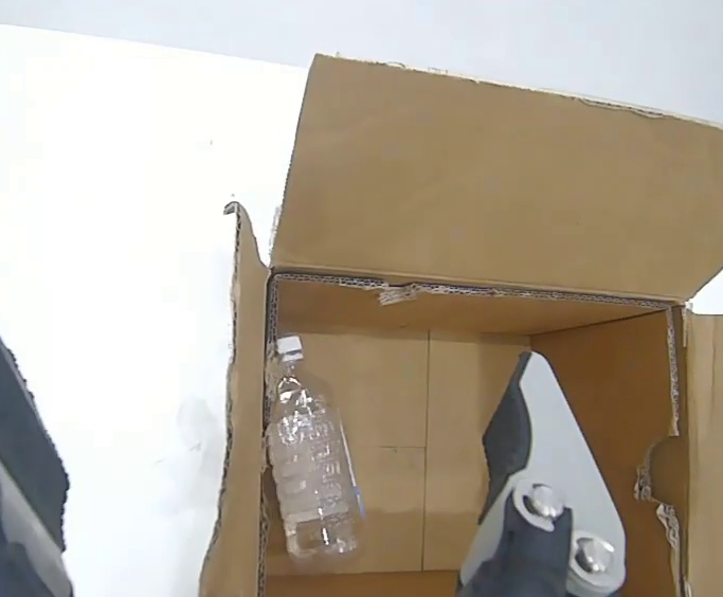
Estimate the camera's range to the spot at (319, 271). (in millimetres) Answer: ~312 millimetres
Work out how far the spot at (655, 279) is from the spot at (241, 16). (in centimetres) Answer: ~115.4 centimetres
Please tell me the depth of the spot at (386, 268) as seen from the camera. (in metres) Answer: ~0.320 metres
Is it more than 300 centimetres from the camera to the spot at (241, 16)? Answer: no
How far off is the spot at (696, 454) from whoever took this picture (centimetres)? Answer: ~37.9 centimetres
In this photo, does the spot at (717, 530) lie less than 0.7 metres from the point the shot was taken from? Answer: yes
